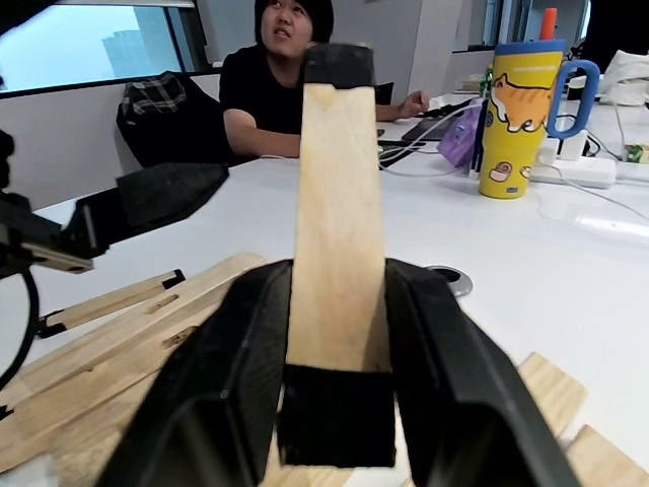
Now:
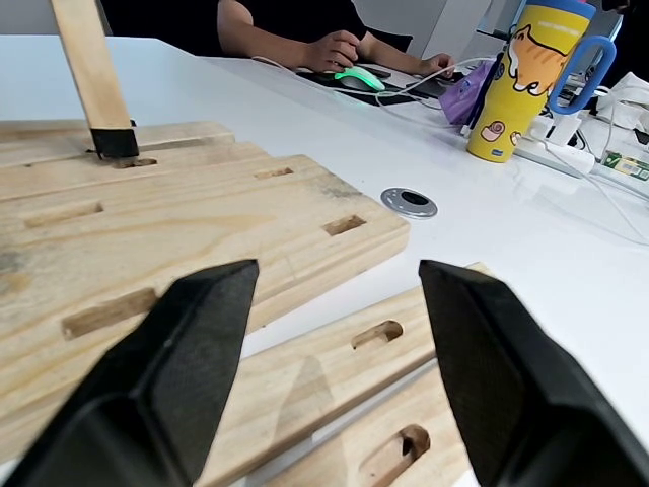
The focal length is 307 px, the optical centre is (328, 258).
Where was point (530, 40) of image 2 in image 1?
[510, 86]
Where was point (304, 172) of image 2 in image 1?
hidden
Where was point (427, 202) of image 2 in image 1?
[459, 276]
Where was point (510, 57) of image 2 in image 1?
[495, 104]
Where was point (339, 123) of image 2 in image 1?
hidden
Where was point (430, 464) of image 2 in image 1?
out of view
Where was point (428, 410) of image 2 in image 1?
out of view
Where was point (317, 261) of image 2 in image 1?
hidden
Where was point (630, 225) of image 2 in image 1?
out of view
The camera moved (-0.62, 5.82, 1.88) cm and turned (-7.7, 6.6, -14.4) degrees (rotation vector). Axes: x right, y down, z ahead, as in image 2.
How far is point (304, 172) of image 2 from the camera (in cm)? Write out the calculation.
In image 1: hidden, so can't triangulate
Depth ≈ 26.6 cm
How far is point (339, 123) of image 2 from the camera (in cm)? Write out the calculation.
In image 1: hidden, so can't triangulate
Depth ≈ 48.3 cm
